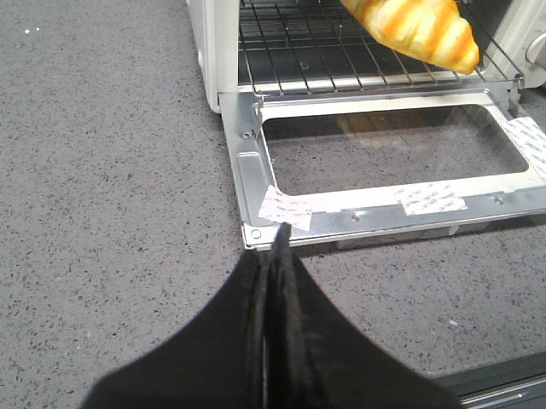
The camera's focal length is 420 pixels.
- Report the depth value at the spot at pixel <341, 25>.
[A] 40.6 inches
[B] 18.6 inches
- B
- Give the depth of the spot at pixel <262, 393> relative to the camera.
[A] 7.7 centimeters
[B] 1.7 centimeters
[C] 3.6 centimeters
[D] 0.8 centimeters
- A
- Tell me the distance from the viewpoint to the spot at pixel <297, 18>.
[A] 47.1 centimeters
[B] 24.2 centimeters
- A
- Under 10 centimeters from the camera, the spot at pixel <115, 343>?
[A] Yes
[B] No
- B
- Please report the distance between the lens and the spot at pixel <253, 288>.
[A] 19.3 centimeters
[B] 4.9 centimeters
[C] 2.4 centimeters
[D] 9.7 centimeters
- D
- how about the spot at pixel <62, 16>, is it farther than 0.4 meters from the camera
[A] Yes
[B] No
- A
